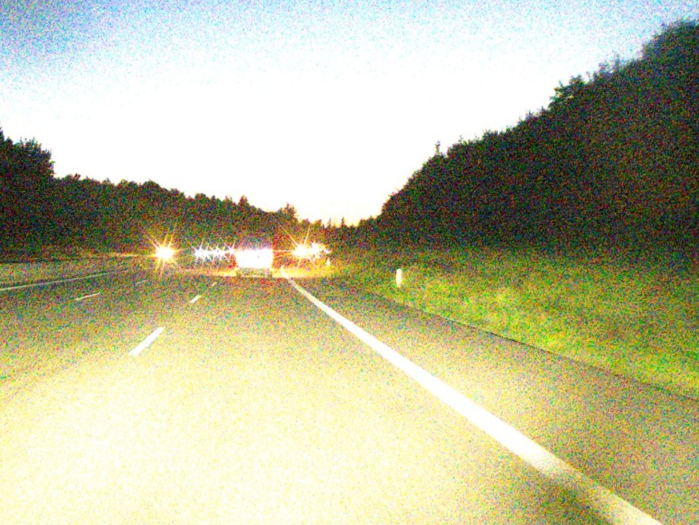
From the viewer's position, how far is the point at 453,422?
11.0 m

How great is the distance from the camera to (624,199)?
40233 mm

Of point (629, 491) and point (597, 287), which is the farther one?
point (597, 287)

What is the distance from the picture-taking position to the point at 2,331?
2112cm

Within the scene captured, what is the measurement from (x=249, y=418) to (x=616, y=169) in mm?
39186

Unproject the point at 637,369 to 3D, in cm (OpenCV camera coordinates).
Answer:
(381, 135, 1620)

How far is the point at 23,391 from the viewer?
40.8 feet

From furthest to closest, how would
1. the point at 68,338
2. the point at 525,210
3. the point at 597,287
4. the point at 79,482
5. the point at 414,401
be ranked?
the point at 525,210, the point at 597,287, the point at 68,338, the point at 414,401, the point at 79,482

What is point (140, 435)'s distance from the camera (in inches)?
378

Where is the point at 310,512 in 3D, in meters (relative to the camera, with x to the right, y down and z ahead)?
(-0.23, 1.40, 7.07)

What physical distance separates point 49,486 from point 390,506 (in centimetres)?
219

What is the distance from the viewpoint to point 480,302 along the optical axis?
3036cm

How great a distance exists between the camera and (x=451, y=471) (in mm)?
8547

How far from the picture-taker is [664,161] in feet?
139

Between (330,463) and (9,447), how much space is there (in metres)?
2.42

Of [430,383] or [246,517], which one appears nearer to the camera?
[246,517]

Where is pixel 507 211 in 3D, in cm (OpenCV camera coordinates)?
(763, -236, 5851)

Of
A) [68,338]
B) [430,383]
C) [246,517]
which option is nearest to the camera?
[246,517]

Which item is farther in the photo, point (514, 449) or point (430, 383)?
point (430, 383)

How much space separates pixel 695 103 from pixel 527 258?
1095cm

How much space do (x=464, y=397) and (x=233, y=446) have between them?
163 inches

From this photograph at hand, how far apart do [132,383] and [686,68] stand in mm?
51269

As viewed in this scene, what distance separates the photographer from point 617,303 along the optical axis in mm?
27513
